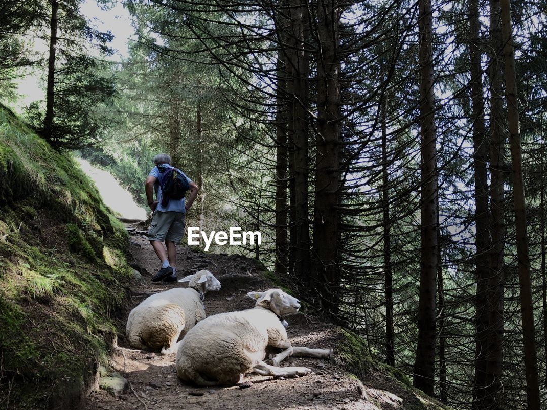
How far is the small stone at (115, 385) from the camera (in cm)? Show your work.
Endpoints: (98, 384), (128, 384)
Real span ~ 28.2 cm
Span in the image = 128 - 98 = 30 px
Focal length ~ 380 px
Depth = focal length * real span / span in the image = 380 * 28.2 / 30 = 357.2 cm
